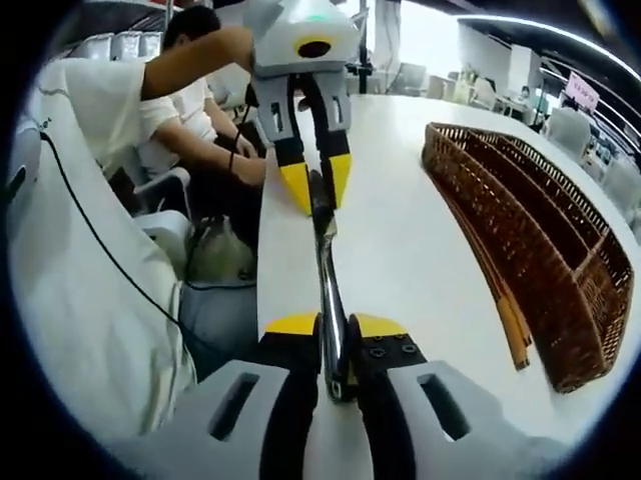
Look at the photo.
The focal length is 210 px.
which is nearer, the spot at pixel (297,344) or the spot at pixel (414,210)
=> That would be the spot at pixel (297,344).
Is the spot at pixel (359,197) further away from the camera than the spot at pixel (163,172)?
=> Nope.
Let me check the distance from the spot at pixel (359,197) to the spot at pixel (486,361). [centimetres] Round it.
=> Estimated: 18 cm.
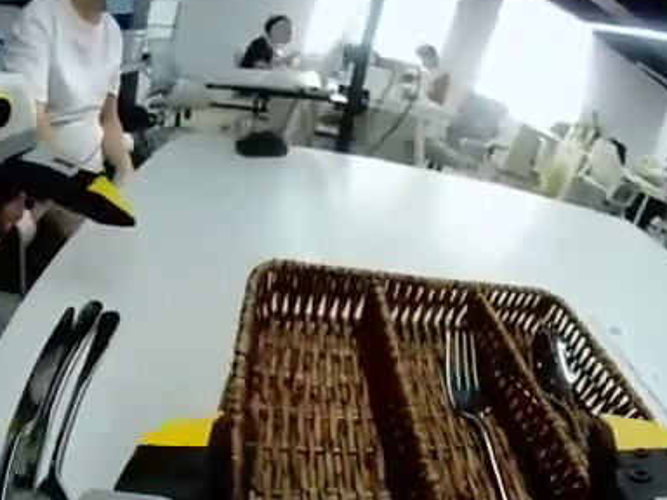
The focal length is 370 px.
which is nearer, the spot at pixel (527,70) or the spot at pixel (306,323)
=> That would be the spot at pixel (306,323).
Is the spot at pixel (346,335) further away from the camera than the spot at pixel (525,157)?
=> Nope.
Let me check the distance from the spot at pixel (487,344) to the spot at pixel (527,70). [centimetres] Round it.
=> Estimated: 420 cm.
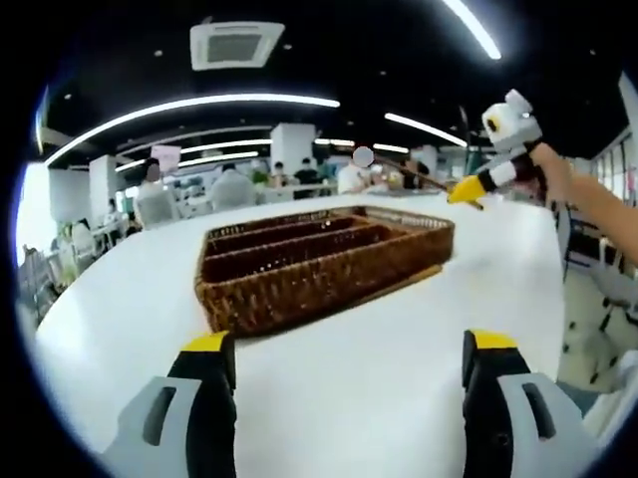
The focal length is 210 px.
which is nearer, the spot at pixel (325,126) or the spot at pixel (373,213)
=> That would be the spot at pixel (373,213).
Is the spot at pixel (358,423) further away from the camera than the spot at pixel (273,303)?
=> Nope.
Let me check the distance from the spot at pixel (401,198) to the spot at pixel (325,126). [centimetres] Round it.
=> Estimated: 361 cm.
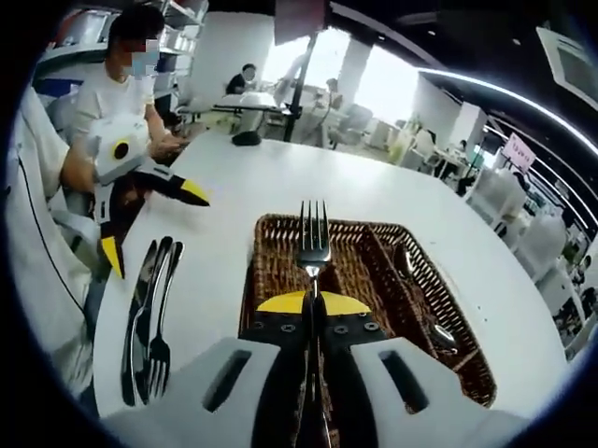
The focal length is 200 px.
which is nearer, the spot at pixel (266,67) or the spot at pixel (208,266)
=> That would be the spot at pixel (208,266).
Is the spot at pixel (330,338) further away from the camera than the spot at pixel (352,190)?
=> Nope.
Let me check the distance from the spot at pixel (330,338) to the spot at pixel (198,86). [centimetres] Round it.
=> Estimated: 421 cm.
